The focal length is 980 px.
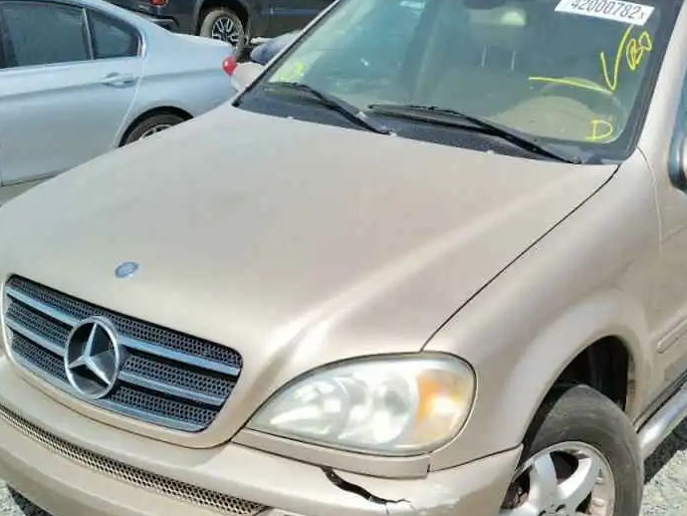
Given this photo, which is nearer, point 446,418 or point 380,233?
point 446,418

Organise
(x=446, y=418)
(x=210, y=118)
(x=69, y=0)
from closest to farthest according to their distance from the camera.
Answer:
1. (x=446, y=418)
2. (x=210, y=118)
3. (x=69, y=0)

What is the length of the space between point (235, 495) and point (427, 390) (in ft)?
1.67

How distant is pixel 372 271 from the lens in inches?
97.4

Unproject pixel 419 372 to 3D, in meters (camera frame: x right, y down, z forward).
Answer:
(0.18, 0.26, 2.24)

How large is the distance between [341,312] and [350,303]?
0.13ft

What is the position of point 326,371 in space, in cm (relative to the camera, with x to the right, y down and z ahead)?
(-4, 26, 228)

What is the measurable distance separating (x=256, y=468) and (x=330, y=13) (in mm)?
2503

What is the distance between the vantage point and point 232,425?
233cm

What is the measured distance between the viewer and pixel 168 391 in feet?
7.94

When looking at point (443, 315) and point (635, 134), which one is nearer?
point (443, 315)

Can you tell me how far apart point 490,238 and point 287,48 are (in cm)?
187

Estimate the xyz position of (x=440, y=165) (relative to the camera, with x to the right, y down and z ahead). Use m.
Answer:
(0.30, -0.29, 3.07)

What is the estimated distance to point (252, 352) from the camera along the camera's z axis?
90.8 inches

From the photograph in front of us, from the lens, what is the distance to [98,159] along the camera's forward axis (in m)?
3.55

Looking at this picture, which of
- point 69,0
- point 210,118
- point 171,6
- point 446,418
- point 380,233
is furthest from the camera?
point 171,6

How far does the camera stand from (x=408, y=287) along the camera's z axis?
2410 mm

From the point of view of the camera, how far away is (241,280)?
2.48 meters

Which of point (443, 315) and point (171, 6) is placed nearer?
point (443, 315)

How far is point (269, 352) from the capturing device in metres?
2.30

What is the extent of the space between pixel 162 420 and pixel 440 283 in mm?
756

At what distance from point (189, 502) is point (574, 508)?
1.07 meters

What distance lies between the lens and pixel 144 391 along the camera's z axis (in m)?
2.47
